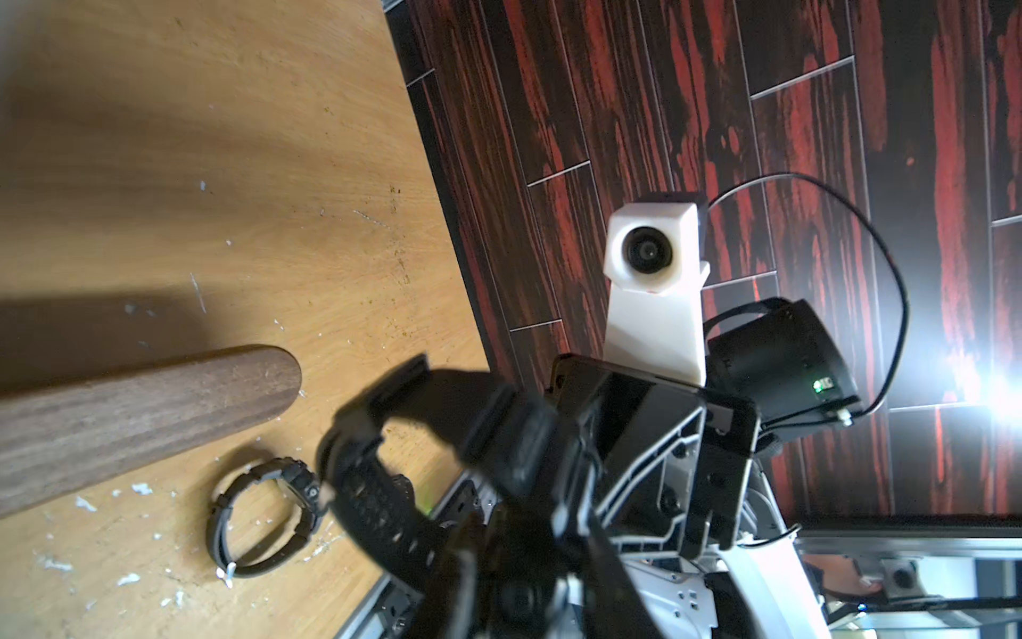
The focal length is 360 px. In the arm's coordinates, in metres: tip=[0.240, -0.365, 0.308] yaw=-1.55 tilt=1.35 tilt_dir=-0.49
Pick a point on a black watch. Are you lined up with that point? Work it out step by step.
Black watch: pixel (285, 469)
Spot straight below the gripper: (388, 531)
Offset right in the picture ≈ 0.096 m, ignoring height (the point only appears left of the landing spot because of the viewpoint)
Offset up in the picture ≈ 0.052 m
Picture right, in the arm's axes = (cos(yaw), sin(yaw)) = (cos(-1.55), sin(-1.55)) = (0.021, -1.000)
Picture up, in the arm's axes = (-sin(yaw), cos(yaw)) = (1.000, 0.021)
Move = offset right × picture right + offset up × picture up = 0.096 × (0.021, -1.000) + 0.052 × (1.000, 0.021) = (0.054, -0.095) m
New position = tip + move = (0.240, -0.365) + (0.054, -0.095) = (0.294, -0.460) m
Length of the move = √(0.054² + (-0.095)²) = 0.109 m
Lined up (within 0.02 m)? 0.109 ≥ 0.02, so no
